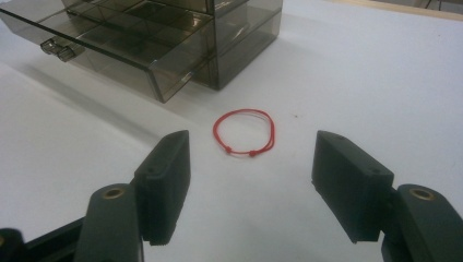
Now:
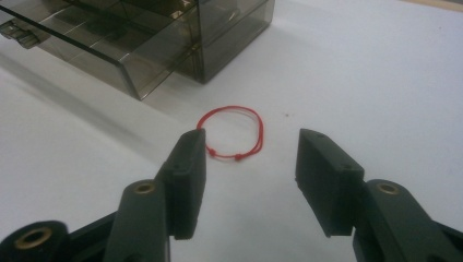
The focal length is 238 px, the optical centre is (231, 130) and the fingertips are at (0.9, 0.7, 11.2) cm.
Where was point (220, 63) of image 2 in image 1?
[232, 72]
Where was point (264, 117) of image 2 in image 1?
[275, 118]
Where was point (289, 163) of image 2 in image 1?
[301, 158]
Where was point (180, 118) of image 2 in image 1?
[197, 121]
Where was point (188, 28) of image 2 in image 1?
[205, 40]
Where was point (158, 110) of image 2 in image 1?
[177, 114]
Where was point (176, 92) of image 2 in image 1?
[193, 98]
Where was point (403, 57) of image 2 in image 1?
[405, 62]
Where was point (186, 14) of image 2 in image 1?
[203, 28]
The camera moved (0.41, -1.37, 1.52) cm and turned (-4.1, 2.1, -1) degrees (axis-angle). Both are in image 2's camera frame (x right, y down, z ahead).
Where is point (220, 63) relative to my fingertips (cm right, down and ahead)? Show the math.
Same point in image 1: (232, 72)
Lens distortion: small
Corrected for the turn = (232, 72) rotated by (4.1, -2.1, 1) degrees = (224, 54)
Disparity in y = 54 − 63 = -9 px, too small to triangulate
Estimated depth ≈ 21.6 cm
Right of the camera = (x − centre x) × depth ÷ focal length = (220 − 231) × 21.6 ÷ 238 = -1.0 cm
Down from the camera = (y − centre y) × depth ÷ focal length = (63 − 130) × 21.6 ÷ 238 = -6.1 cm
From the fingertips = (right, down, depth) − fingertips = (-1.0, -6.1, 21.6) − (0.9, 0.7, 11.2) = (-1.9, -6.8, 10.4) cm
Between the fingers? no
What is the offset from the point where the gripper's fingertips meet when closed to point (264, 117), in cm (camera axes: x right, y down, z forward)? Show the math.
Same point in image 1: (275, 118)
Lens distortion: small
Corrected for the turn = (275, 118) rotated by (4.1, -2.1, 1) degrees = (267, 102)
Disparity in y = 102 − 117 = -15 px
Pixels from centre = 102 − 130 = -28 px
Depth = (focal length × move down − pixels from centre × move ahead) ÷ disparity = (238 × (-1.37) − (-28) × 1.52) ÷ (-15) = (-326.06 − (-42.56)) ÷ (-15) = -283.5 ÷ (-15) = 18.9 cm
Right of the camera = (x − centre x) × depth ÷ focal length = (264 − 231) × 18.9 ÷ 238 = 2.6 cm
Down from the camera = (y − centre y) × depth ÷ focal length = (117 − 130) × 18.9 ÷ 238 = -1.0 cm
From the fingertips = (right, down, depth) − fingertips = (2.6, -1.0, 18.9) − (0.9, 0.7, 11.2) = (1.7, -1.7, 7.7) cm
Between the fingers? no
